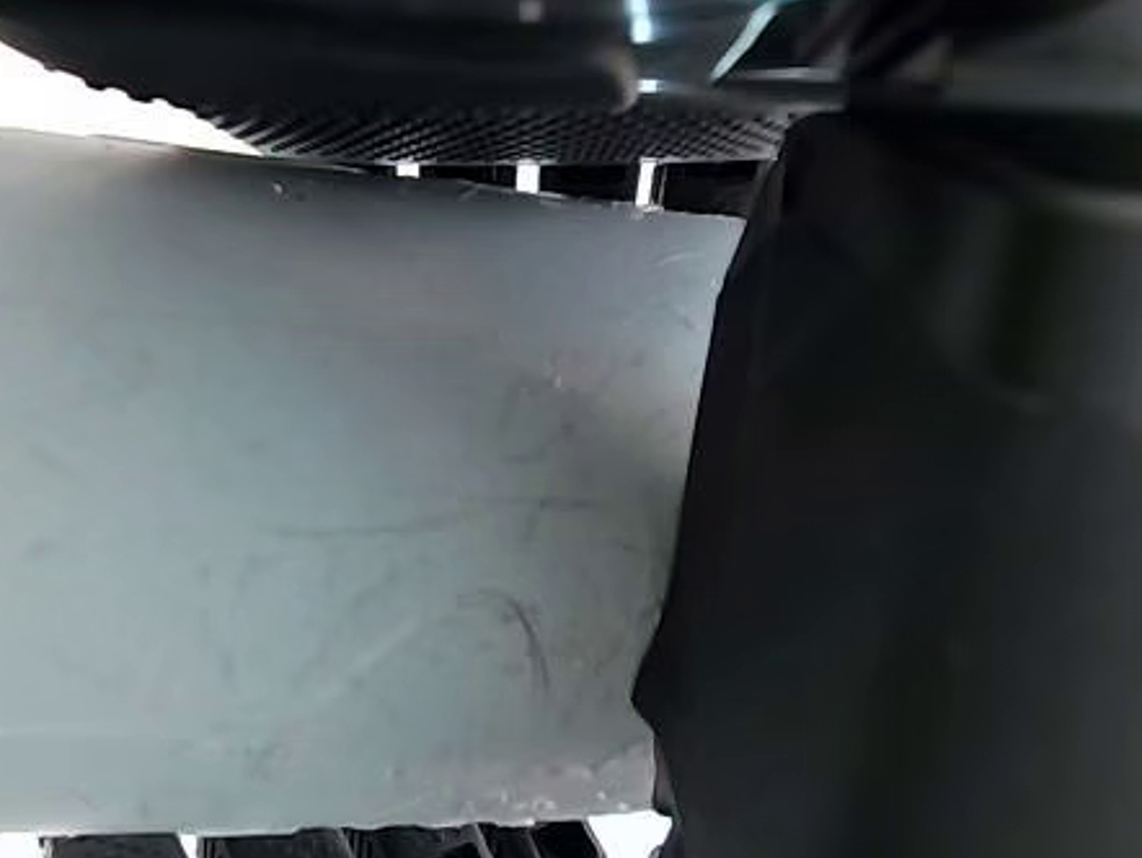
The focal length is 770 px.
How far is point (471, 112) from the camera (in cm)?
6.5
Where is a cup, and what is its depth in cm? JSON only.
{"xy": [280, 484], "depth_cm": 6.3}
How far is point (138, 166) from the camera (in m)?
0.074
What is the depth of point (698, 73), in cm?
5.6
